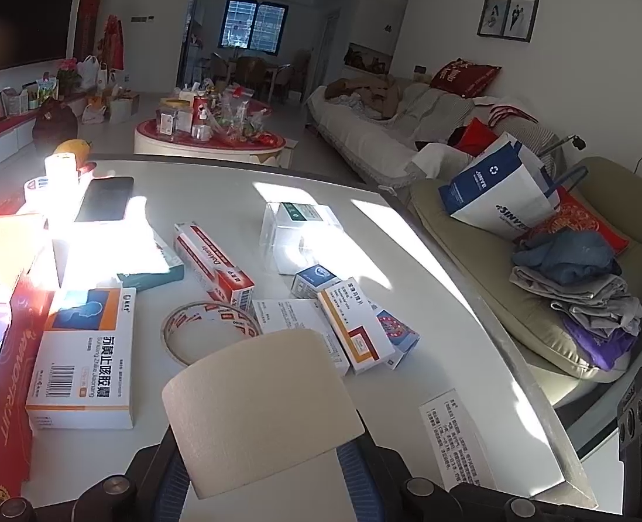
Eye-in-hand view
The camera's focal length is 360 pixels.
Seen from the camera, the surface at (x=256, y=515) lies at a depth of 18.2 cm.
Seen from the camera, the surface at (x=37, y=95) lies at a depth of 203.7 cm.
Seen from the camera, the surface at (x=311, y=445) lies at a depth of 7.8 cm.
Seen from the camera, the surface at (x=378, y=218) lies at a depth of 66.3 cm.
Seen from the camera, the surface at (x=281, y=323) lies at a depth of 32.0 cm.
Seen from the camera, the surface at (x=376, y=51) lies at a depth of 453.9 cm.
